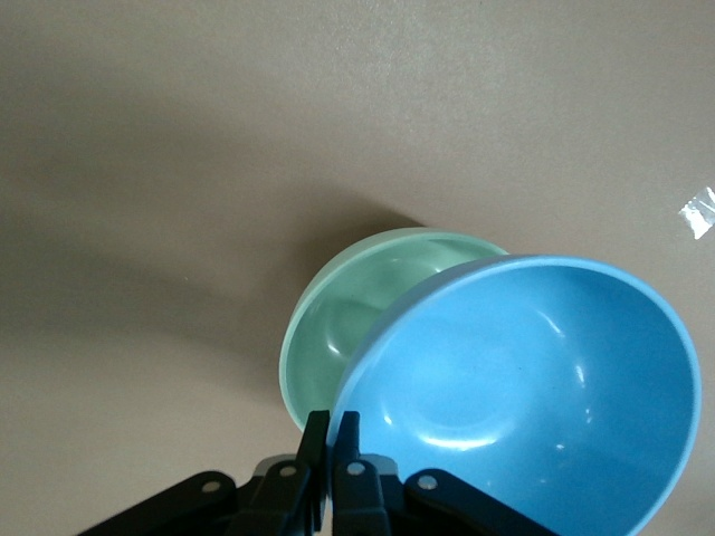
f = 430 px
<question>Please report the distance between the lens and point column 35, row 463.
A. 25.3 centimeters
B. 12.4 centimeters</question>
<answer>A. 25.3 centimeters</answer>
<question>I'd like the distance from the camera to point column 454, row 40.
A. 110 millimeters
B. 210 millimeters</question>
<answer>B. 210 millimeters</answer>
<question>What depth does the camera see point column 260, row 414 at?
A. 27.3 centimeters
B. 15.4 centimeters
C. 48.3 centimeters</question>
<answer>A. 27.3 centimeters</answer>
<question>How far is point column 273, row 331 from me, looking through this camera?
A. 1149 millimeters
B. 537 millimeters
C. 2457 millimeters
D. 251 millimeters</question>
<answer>D. 251 millimeters</answer>
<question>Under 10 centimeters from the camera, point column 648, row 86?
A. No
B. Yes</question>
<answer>A. No</answer>
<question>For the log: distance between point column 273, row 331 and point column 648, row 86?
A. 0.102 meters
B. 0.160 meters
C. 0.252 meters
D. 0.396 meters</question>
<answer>C. 0.252 meters</answer>
